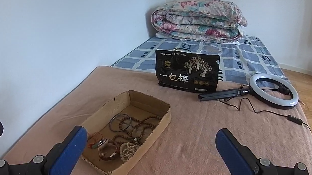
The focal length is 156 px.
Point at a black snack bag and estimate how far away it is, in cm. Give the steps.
Position in the image: (187, 73)
Endpoints: (155, 68), (218, 75)
Apparent size = √((218 − 155)² + (75 − 68)²) = 63 px
True size ≈ 23.2 cm
Distance = focal length × true size ÷ apparent size = 156 × 23.2 ÷ 63 = 57.4 cm
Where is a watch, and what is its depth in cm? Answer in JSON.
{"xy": [106, 148], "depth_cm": 37.1}
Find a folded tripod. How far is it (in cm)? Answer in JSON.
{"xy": [274, 90], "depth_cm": 51.1}
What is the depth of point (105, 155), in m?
0.352
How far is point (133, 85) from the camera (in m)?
0.640
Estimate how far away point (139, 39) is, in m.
1.131
